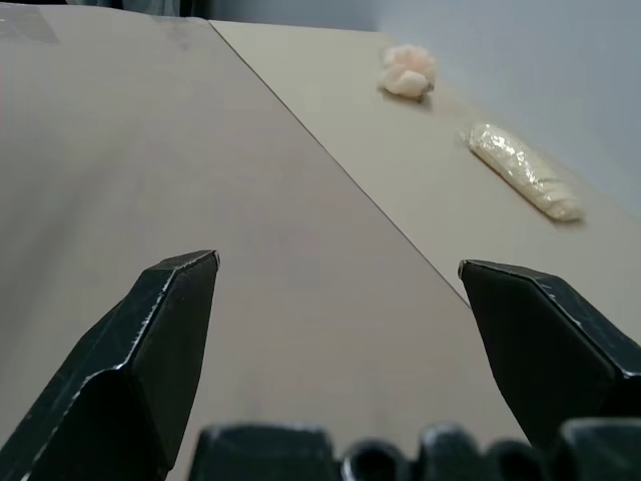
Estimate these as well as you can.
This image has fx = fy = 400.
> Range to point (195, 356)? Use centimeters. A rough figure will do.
8 cm
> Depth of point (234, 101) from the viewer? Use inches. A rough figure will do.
19 in
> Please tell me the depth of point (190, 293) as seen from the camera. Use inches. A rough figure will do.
3 in
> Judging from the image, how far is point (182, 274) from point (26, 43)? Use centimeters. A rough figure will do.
54 cm
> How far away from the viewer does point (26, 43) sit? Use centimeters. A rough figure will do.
45 cm
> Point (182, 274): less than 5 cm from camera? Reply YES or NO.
NO
